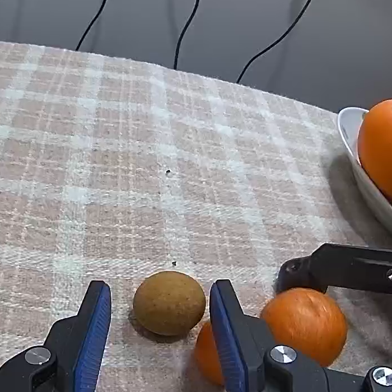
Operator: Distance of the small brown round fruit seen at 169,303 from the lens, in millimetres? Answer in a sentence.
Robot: Relative to the camera, the small brown round fruit seen at 169,303 sits at a depth of 119 millimetres.
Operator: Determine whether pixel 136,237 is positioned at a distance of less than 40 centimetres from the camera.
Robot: yes
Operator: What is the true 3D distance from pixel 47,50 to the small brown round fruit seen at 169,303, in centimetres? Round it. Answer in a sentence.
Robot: In the real scene, pixel 47,50 and the small brown round fruit seen at 169,303 are separated by 22 centimetres, point to point.
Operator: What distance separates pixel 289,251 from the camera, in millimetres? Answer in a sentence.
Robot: Pixel 289,251 lies at roughly 186 millimetres from the camera.
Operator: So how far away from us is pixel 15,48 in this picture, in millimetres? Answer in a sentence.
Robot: From where the picture was taken, pixel 15,48 is about 226 millimetres away.
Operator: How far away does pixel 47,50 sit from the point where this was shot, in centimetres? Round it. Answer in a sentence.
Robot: The estimated depth of pixel 47,50 from the camera is 24 centimetres.
